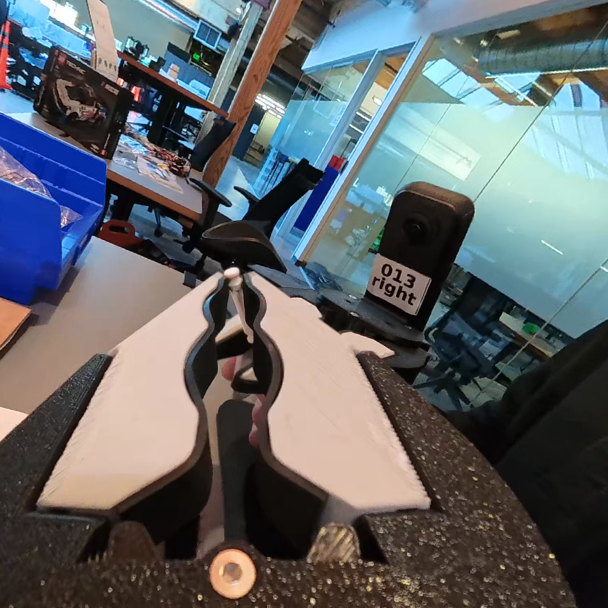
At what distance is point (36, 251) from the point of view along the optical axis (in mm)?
286

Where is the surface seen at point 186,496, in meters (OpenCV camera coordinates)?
(-0.021, 0.034, 0.065)

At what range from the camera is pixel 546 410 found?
34.0cm

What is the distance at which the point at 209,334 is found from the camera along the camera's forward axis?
99 millimetres

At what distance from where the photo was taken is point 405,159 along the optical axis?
13.796ft

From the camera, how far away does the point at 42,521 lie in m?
0.054

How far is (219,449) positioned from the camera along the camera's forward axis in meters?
0.286

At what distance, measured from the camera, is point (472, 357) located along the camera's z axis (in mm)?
3197

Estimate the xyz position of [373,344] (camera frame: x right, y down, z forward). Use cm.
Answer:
(3.4, 2.3, 22.0)

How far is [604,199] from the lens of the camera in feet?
8.885

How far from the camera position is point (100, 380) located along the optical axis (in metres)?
0.080
